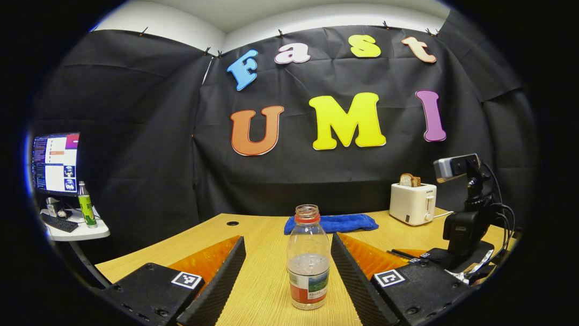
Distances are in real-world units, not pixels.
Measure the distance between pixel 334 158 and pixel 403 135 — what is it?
1.161ft

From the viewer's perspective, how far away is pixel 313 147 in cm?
76.3

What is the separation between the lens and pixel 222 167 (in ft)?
2.75

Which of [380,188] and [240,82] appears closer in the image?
[380,188]

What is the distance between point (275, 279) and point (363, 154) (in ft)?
2.09

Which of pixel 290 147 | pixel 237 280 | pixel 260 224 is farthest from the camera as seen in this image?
pixel 290 147

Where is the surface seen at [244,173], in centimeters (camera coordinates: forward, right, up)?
(81.5, -21.7, -5.6)

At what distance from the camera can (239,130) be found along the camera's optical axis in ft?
2.83

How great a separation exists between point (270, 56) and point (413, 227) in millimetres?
1246

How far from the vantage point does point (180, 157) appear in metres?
0.79

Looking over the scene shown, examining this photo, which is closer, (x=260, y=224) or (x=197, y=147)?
(x=260, y=224)

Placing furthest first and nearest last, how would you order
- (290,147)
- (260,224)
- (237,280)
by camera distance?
1. (290,147)
2. (260,224)
3. (237,280)

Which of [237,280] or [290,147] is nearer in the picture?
[237,280]

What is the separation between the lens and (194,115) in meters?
0.90

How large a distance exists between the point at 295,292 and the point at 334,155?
2.125 feet

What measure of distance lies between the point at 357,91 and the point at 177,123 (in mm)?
966

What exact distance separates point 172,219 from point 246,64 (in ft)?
3.73

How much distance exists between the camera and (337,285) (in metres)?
0.24

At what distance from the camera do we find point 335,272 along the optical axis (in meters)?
0.29

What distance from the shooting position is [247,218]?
70.1 centimetres

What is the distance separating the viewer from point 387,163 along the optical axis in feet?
2.19

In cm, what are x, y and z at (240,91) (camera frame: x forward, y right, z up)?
(90.5, -29.2, 48.4)

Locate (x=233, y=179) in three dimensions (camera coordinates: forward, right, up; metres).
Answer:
(0.824, -0.283, -0.093)
